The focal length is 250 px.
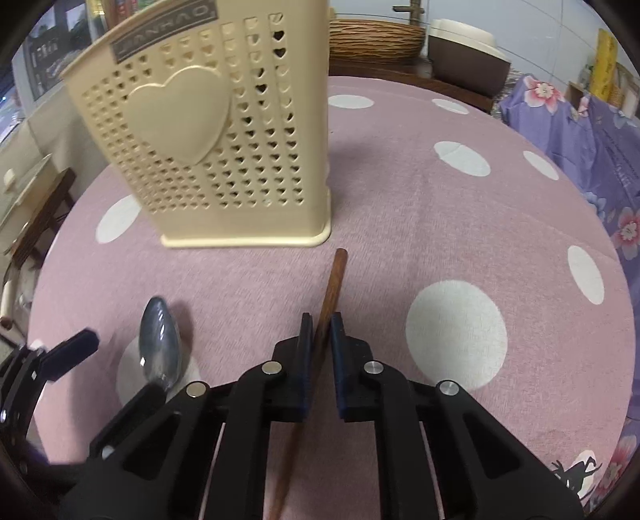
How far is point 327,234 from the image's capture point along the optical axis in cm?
16.2

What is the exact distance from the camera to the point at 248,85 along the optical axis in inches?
2.94

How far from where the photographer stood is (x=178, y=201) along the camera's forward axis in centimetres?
13.1

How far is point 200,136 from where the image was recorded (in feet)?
0.302

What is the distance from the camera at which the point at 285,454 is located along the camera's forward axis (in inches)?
3.55

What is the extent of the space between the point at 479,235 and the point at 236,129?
7.02 inches

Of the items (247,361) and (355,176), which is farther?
(355,176)

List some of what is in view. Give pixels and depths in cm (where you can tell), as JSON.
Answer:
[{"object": "purple floral cloth", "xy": [579, 128]}, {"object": "woven basket", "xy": [376, 40]}, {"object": "spoon", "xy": [159, 340], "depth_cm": 10.6}, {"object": "cooker", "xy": [468, 55]}, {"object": "brown wooden chopstick", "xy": [334, 280], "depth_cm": 14.3}]

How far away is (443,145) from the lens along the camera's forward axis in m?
0.240

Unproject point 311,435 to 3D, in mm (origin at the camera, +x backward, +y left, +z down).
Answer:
(-96, 4, 85)

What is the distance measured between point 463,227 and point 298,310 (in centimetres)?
13.8

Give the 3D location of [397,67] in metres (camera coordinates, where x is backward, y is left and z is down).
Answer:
(-0.506, -0.214, -0.529)

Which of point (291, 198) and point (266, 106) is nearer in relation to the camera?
point (266, 106)

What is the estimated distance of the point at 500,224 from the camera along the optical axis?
0.169 meters

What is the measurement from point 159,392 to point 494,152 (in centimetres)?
39.8

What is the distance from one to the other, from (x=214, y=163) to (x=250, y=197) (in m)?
0.029

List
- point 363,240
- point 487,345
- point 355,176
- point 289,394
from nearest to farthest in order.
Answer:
point 289,394 < point 487,345 < point 363,240 < point 355,176

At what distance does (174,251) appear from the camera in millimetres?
164
